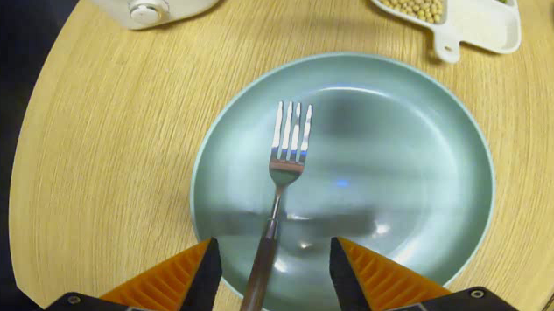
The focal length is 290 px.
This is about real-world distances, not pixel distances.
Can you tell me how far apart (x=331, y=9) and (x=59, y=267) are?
0.442 m

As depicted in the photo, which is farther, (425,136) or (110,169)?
(110,169)

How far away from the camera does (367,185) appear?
195mm

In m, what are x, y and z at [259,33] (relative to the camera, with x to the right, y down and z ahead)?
(-0.016, -0.123, 0.233)

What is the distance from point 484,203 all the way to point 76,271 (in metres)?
0.393

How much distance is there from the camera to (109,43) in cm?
26.4

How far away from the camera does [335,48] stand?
219mm

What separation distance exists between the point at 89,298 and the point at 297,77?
190 millimetres

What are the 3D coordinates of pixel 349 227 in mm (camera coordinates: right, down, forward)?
(51, 60, 194)

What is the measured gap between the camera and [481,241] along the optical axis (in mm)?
153

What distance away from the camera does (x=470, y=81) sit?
0.195m

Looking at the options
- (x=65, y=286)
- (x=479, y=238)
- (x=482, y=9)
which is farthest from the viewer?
(x=65, y=286)

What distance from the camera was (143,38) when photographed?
25.4 cm

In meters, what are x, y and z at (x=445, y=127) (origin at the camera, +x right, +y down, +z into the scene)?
(0.121, -0.021, 0.181)

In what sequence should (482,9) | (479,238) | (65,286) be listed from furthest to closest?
(65,286) → (482,9) → (479,238)

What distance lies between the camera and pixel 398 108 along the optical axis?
0.193 metres

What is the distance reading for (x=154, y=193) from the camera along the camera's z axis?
0.231 meters

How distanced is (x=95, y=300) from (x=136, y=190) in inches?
7.03

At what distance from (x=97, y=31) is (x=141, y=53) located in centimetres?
10.1

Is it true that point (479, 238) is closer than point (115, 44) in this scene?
Yes

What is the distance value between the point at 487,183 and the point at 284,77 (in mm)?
168

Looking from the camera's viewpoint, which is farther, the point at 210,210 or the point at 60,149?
the point at 60,149

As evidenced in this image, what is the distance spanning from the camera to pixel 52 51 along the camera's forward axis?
0.938 feet
